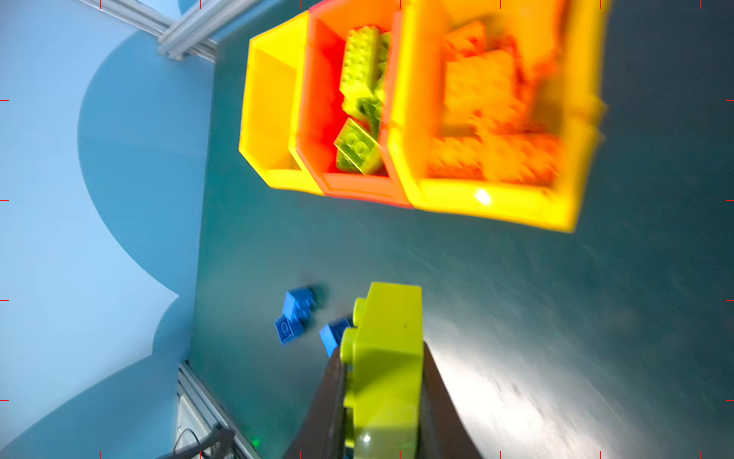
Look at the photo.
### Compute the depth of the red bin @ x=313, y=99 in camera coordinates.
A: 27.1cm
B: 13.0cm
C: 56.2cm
A

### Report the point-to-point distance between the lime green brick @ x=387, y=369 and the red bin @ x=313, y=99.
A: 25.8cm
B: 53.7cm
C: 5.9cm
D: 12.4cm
A

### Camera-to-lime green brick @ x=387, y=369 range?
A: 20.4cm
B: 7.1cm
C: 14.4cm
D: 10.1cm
B

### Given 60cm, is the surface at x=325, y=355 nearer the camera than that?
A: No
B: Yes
B

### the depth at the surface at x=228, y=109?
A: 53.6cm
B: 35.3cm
A

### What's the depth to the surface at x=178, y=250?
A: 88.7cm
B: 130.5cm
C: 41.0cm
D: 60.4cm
D

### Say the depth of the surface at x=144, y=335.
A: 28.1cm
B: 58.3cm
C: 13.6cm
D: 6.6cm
B

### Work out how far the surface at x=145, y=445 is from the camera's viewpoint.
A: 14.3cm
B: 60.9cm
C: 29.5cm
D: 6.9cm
B

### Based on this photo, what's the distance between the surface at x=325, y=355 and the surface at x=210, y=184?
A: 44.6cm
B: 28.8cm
A

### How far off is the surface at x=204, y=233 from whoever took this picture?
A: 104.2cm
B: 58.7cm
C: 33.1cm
B

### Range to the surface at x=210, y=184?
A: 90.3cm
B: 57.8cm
B

